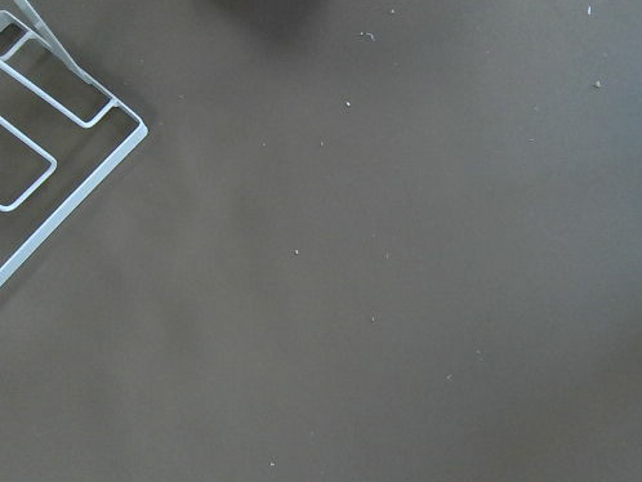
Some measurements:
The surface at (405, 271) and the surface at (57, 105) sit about 9 in from each other.
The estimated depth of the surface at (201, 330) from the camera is 15 in.
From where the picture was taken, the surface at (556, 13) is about 17 in away.
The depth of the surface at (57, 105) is 14 in.
